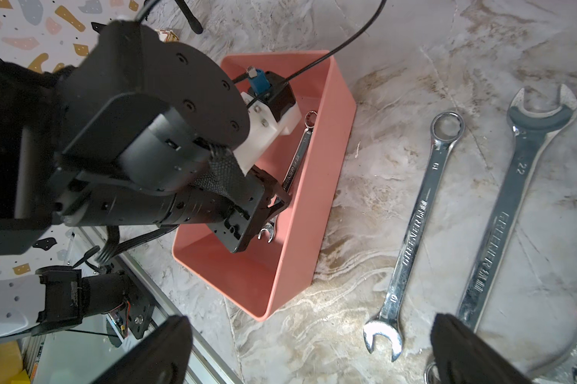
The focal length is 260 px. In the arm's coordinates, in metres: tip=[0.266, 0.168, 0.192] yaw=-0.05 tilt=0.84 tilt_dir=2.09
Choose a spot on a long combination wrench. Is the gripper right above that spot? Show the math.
Long combination wrench: at (534, 127)
Spot straight below the gripper: (409, 275)
Offset right in the picture: about 0.106 m
Offset up in the picture: about 0.114 m
Picture right, in the arm's axes = (cos(yaw), sin(yaw)) = (cos(-0.05), sin(-0.05)) = (0.999, -0.050)
Picture up, in the arm's axes = (-sin(yaw), cos(yaw)) = (0.050, 0.999)
Move = offset right * picture right + offset up * picture up = 0.106 * (0.999, -0.050) + 0.114 * (0.050, 0.999) = (0.112, 0.109) m
New position = tip + move = (0.266, 0.168) + (0.112, 0.109) = (0.378, 0.277) m
Distance to move = sqrt(0.112^2 + 0.109^2) = 0.156 m
Lined up (within 0.02 m)? 0.156 >= 0.02, so no
